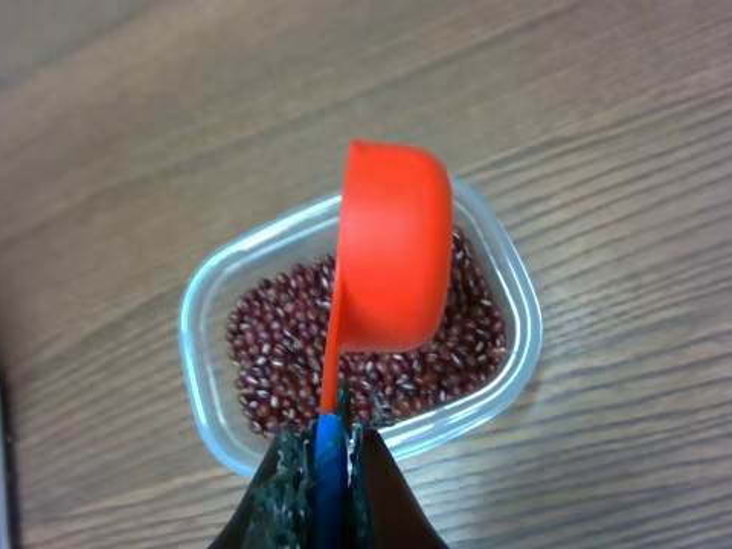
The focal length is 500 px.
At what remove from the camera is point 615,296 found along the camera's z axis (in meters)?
0.264

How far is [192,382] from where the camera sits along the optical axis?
226mm

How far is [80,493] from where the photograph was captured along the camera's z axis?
1.007ft

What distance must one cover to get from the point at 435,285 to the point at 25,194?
0.405m

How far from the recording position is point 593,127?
0.291 meters

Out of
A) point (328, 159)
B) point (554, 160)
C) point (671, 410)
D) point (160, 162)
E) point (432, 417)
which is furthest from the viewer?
point (160, 162)

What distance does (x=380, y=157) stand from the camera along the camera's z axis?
116mm

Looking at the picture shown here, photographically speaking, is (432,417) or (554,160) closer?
(432,417)

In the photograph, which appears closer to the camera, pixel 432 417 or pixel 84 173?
pixel 432 417

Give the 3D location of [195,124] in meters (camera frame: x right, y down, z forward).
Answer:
(-0.127, -0.112, 0.363)

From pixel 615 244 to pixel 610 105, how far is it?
0.279 ft

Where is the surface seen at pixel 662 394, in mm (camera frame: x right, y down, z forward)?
(145, 59, 247)

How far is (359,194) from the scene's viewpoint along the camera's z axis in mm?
112

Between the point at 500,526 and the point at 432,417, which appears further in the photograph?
the point at 500,526

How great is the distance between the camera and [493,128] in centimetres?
30.5

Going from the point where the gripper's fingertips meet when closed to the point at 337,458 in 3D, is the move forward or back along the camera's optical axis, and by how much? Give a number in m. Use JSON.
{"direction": "back", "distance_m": 0.017}

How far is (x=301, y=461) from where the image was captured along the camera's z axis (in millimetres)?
77

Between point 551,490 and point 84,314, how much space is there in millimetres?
315

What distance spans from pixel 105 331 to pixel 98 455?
8.1cm

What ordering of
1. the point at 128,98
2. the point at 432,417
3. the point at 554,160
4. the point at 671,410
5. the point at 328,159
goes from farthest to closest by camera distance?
the point at 128,98
the point at 328,159
the point at 554,160
the point at 671,410
the point at 432,417

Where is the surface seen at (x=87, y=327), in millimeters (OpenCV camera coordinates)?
(-196, 37, 339)

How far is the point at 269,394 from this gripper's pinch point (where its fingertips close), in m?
0.160

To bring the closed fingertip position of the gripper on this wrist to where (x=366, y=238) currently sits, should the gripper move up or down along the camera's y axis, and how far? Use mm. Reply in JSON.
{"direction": "up", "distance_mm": 42}

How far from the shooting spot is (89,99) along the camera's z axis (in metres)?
0.398

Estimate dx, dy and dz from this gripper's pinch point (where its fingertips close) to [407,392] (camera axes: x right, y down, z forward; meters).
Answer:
(0.024, 0.021, 0.139)

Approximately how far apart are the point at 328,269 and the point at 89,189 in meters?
0.231

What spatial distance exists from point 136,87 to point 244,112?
0.107m
